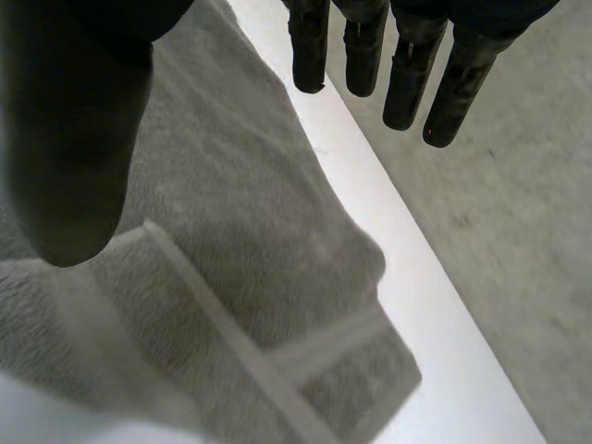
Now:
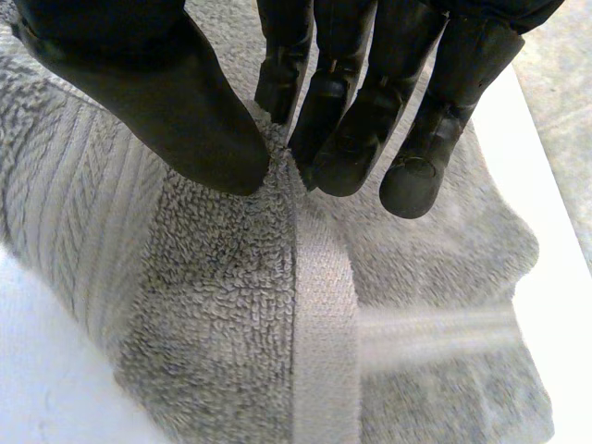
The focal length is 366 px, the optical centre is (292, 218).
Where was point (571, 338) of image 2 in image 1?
[423, 305]
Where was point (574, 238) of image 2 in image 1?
[415, 226]
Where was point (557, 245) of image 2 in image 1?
[403, 238]
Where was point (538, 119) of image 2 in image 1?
[371, 140]
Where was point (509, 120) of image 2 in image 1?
[349, 150]
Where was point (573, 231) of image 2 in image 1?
[414, 221]
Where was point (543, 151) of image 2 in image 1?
[380, 164]
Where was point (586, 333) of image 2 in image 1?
[434, 296]
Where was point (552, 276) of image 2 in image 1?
[403, 264]
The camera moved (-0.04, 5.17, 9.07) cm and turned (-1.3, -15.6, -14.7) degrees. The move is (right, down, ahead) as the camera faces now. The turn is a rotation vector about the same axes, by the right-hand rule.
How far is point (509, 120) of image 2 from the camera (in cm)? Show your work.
Same point in image 1: (349, 150)
Lens distortion: small
Corrected for the turn = (349, 150) rotated by (1.3, 15.6, 14.7) degrees = (477, 167)
Shift in y = 167 − 120 = 47 px
Pixels from centre = 167 − 218 = -51 px
Depth = (focal length × move down − pixels from centre × move ahead) / shift = (366 × 5.17 − (-51) × 9.07) / 47 = (1892.22 − (-462.57)) / 47 = 2354.79 / 47 = 50.1 cm
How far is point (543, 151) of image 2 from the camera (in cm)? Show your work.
Same point in image 1: (380, 164)
Lens distortion: small
Corrected for the turn = (380, 164) rotated by (1.3, 15.6, 14.7) degrees = (509, 190)
Shift in y = 190 − 151 = 39 px
Pixels from centre = 190 − 218 = -28 px
Depth = (focal length × move down − pixels from centre × move ahead) / shift = (366 × 5.17 − (-28) × 9.07) / 39 = (1892.22 − (-253.96)) / 39 = 2146.18 / 39 = 55.0 cm
